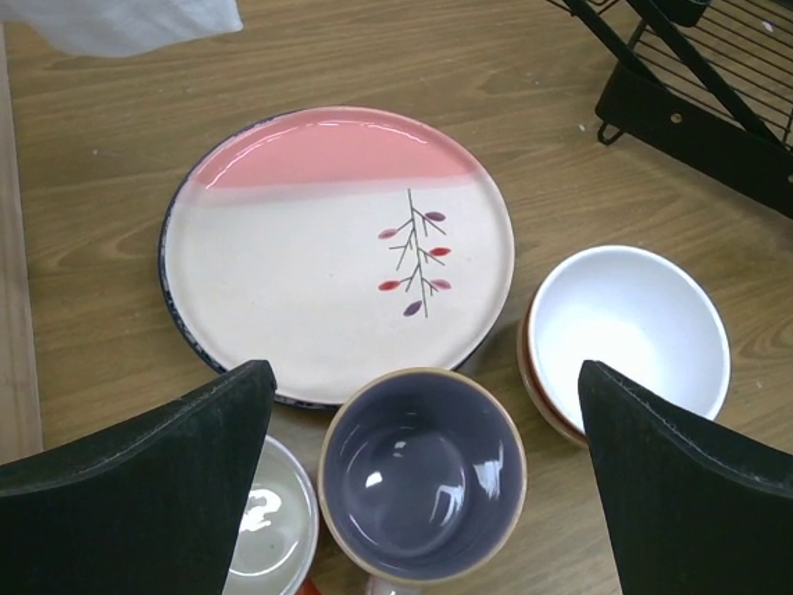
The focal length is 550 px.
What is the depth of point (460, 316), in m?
0.33
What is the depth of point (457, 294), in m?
0.33
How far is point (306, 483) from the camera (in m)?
0.22
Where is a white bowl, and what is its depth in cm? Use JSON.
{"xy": [618, 306], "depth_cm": 33.7}
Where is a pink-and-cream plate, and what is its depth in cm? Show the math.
Position in the image: (338, 245)
Edge pixels: (170, 307), (502, 196)
Apparent size = sqrt((502 - 170)^2 + (307 - 196)^2) = 350 px
Actual size ≈ 21.1 cm
Distance from the camera = focal length * actual size / apparent size = 550 * 21.1 / 350 = 33.2 cm
